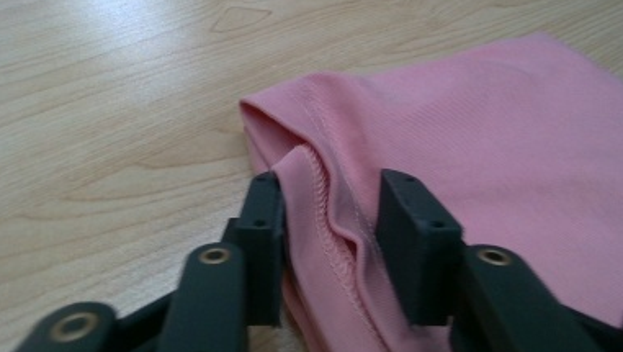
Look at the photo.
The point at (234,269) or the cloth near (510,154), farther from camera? cloth near (510,154)
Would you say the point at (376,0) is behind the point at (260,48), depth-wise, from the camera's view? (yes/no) yes
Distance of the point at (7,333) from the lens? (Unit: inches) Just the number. 3.5
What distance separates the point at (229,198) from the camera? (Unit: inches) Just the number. 4.6
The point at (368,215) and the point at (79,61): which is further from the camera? point at (79,61)
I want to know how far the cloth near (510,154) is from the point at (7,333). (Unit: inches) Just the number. 6.0
